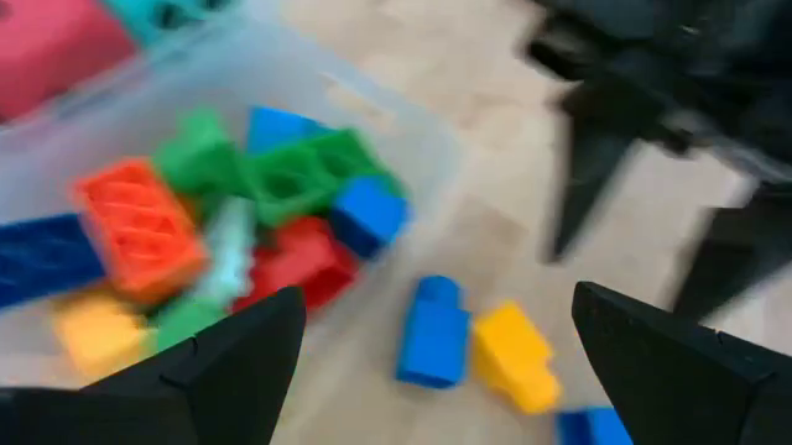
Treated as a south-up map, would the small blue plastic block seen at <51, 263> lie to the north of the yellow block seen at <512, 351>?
no
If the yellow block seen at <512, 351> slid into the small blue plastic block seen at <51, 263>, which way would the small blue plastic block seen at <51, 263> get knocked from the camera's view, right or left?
left
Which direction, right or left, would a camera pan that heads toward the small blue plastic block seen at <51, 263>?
left
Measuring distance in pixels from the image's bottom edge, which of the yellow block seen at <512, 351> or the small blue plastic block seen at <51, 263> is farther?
the small blue plastic block
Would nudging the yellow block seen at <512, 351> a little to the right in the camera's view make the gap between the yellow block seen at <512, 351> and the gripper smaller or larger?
larger
